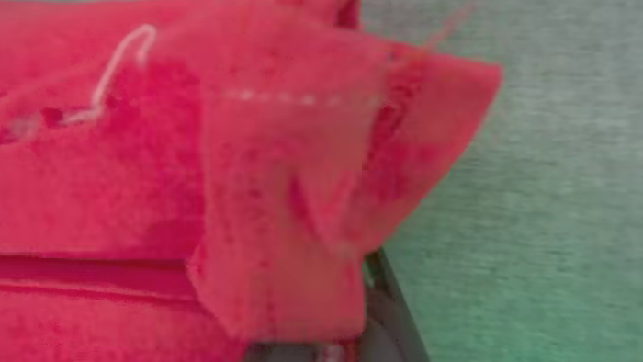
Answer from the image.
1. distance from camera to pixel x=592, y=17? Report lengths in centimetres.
~9.5 centimetres
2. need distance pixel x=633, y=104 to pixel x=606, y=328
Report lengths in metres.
~0.048 metres
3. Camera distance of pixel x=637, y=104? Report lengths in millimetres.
~93 millimetres
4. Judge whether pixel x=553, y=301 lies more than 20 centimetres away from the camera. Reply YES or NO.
NO
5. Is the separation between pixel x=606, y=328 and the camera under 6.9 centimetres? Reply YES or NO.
NO
